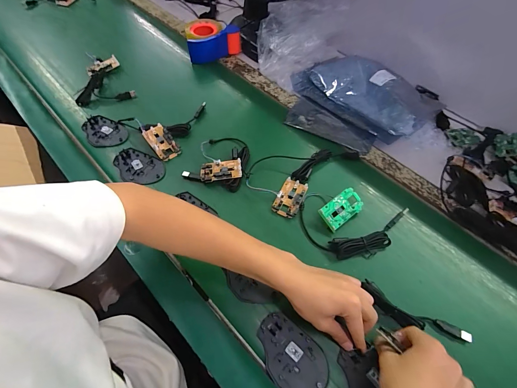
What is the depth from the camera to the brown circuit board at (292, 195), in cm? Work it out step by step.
Edge pixels: (298, 180), (280, 215)
Real size across the line of sight ~ 7.4 cm
Size in pixels = sqrt((298 - 280)**2 + (215 - 180)**2) = 39 px
Focal length ~ 280 px
Distance from the camera = focal length * real size / size in pixels = 280 * 7.4 / 39 = 53.1 cm
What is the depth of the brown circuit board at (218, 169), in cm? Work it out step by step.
Edge pixels: (199, 173), (241, 167)
Real size across the line of sight ~ 8.2 cm
Size in pixels = sqrt((241 - 199)**2 + (173 - 167)**2) = 42 px
Distance from the camera = focal length * real size / size in pixels = 280 * 8.2 / 42 = 54.7 cm
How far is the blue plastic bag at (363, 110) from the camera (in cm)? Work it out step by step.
Edge pixels: (291, 75), (421, 127)
Real size across the line of sight ~ 32.1 cm
Size in pixels = sqrt((421 - 291)**2 + (127 - 75)**2) = 140 px
Distance from the camera = focal length * real size / size in pixels = 280 * 32.1 / 140 = 64.2 cm
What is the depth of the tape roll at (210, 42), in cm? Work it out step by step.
Edge pixels: (186, 42), (241, 42)
Real size across the line of sight ~ 14.7 cm
Size in pixels = 241 - 186 = 55 px
Distance from the camera = focal length * real size / size in pixels = 280 * 14.7 / 55 = 74.8 cm
